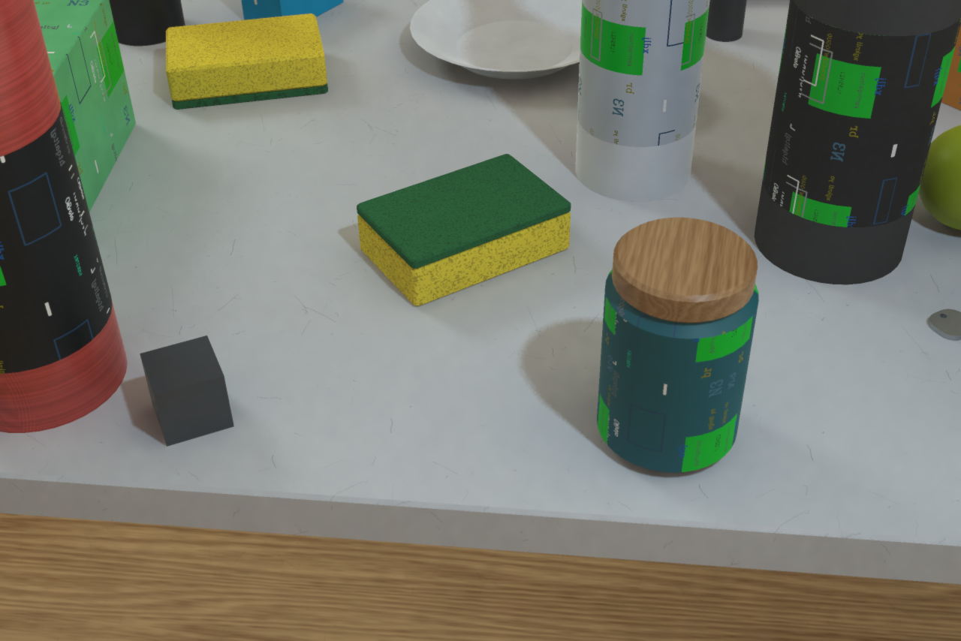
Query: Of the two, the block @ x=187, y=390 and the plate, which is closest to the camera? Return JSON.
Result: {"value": "block"}
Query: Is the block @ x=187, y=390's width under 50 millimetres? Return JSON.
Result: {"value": true}
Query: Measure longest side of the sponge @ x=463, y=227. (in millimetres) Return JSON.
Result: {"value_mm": 118}
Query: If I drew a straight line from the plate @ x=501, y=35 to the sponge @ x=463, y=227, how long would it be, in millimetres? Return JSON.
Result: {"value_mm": 314}
